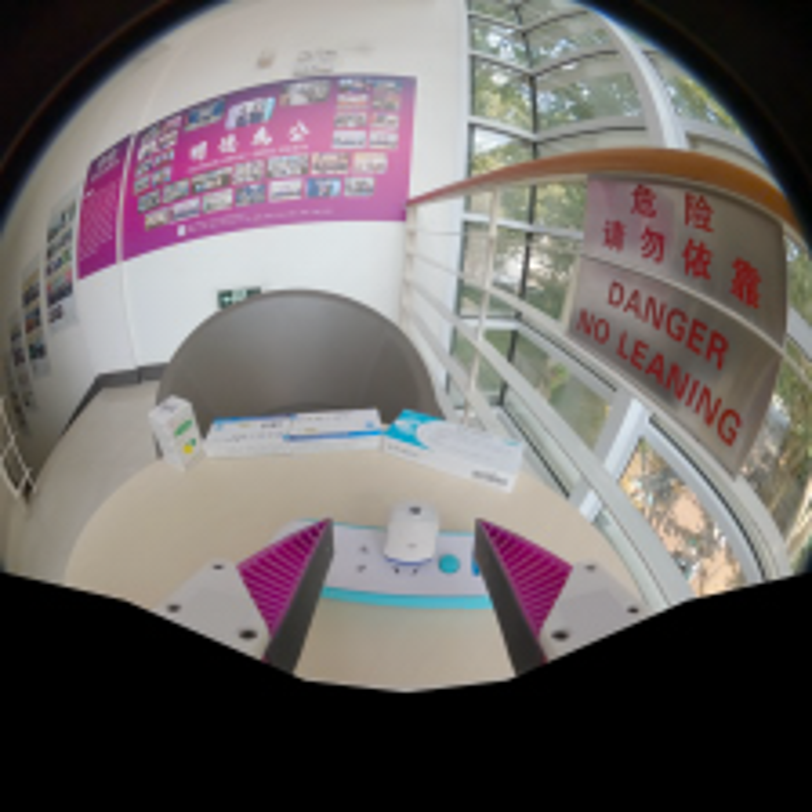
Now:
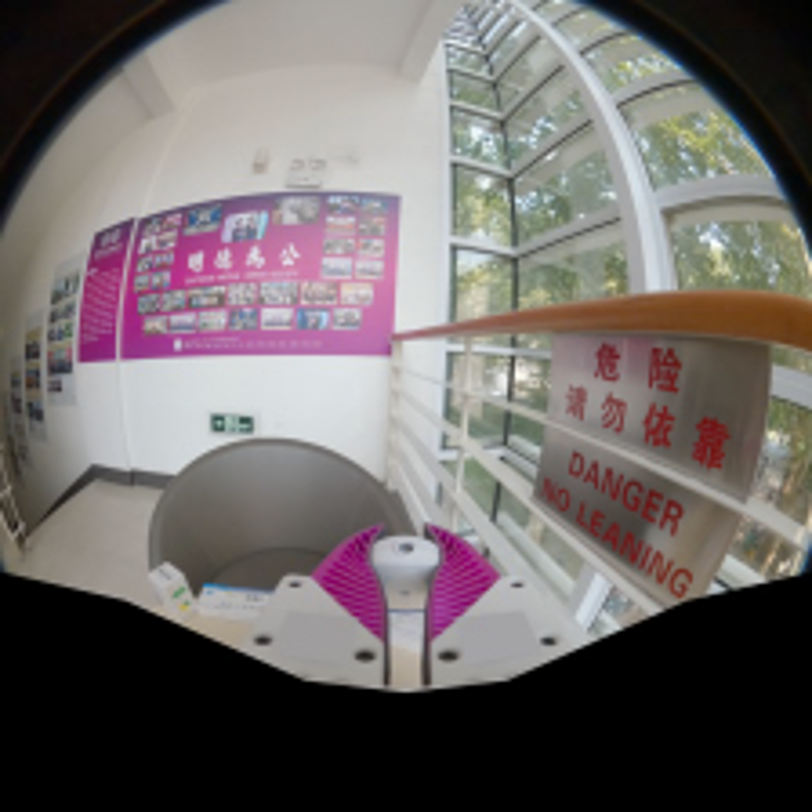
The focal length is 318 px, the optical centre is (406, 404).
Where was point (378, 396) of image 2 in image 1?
[391, 261]
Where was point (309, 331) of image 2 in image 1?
[320, 200]
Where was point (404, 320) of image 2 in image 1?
[419, 187]
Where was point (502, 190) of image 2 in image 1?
[522, 85]
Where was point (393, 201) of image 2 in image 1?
[408, 81]
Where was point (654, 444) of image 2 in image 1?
[694, 275]
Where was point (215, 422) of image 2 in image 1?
[222, 298]
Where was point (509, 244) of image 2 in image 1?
[529, 130]
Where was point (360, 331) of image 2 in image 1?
[374, 197]
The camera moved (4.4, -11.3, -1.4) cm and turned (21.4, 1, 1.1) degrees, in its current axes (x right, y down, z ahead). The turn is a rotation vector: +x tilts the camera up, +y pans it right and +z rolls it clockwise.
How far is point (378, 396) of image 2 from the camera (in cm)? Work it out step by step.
Same point in image 1: (391, 261)
Lens distortion: too large to triangulate
Depth ≈ 215.1 cm
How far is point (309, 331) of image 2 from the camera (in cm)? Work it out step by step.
Same point in image 1: (320, 200)
Lens distortion: too large to triangulate
Depth ≈ 197.6 cm
